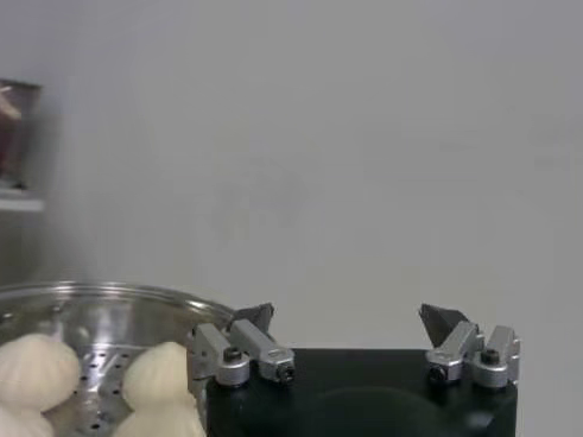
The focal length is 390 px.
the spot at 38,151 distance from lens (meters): 1.15
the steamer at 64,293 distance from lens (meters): 0.44
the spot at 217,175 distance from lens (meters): 0.72
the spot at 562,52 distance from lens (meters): 0.40
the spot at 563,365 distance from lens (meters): 0.38
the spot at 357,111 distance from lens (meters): 0.56
